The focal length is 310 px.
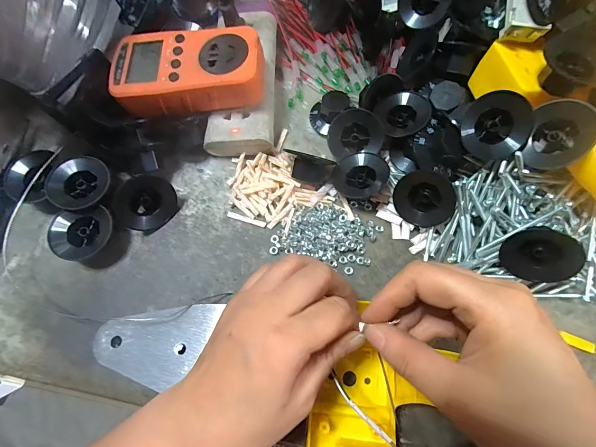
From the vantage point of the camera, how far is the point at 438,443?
0.228 m

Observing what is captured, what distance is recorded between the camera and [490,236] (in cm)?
25.7

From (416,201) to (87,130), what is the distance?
30.0cm

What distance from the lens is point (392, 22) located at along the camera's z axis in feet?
0.994

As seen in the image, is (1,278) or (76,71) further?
(76,71)

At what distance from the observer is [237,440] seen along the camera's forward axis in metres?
0.150

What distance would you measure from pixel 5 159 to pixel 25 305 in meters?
0.136

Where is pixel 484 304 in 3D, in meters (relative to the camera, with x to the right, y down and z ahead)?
(0.083, 0.036, 0.138)

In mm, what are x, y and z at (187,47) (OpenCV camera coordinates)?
(-95, -151, 264)

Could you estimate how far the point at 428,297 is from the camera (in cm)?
15.3

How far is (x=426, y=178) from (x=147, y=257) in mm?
245

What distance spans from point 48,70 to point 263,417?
1.059 ft

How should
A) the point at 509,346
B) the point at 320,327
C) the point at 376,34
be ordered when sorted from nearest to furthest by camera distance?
1. the point at 509,346
2. the point at 320,327
3. the point at 376,34

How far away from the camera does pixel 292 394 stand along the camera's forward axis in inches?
6.38

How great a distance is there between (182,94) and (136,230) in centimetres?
12.3

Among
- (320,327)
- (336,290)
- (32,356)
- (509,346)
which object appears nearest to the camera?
(509,346)

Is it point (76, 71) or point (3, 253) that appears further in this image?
point (76, 71)

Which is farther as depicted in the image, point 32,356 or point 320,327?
point 32,356

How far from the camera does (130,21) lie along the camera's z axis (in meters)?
0.321

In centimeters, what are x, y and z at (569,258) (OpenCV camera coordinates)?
(19.2, 2.5, 21.7)

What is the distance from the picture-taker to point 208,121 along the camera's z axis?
11.00 inches

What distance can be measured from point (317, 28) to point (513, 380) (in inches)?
13.81

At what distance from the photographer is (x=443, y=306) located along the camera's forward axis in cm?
14.9
